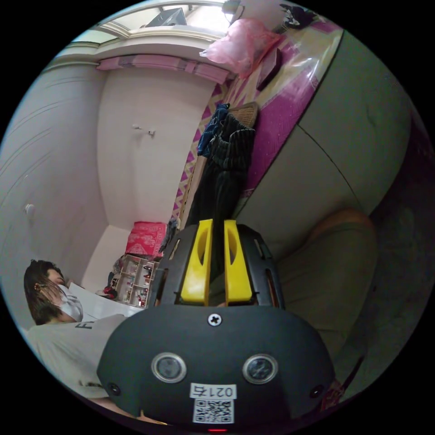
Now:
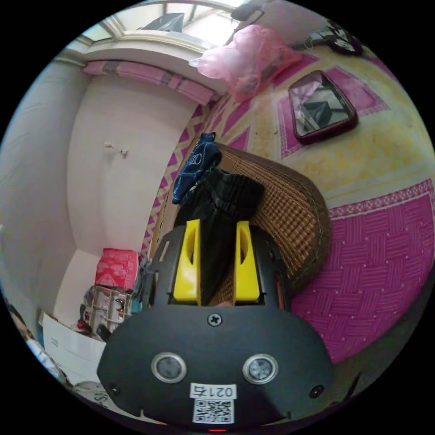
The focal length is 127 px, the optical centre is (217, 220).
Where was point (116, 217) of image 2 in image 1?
[146, 192]
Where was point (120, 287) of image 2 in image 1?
[149, 255]
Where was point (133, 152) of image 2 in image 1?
[159, 132]
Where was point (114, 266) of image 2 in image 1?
[144, 237]
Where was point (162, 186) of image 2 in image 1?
[189, 161]
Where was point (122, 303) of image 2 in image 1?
[149, 270]
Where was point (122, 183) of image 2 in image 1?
[150, 160]
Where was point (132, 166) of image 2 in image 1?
[159, 143]
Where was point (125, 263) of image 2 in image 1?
[154, 234]
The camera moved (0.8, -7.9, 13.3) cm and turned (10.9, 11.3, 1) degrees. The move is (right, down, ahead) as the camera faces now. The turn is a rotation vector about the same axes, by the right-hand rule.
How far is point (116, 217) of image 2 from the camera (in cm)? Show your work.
Same point in image 1: (146, 192)
Lens distortion: too large to triangulate
Estimated depth ≈ 255.7 cm
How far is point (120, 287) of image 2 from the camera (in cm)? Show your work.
Same point in image 1: (149, 255)
Lens distortion: too large to triangulate
Estimated depth ≈ 245.6 cm
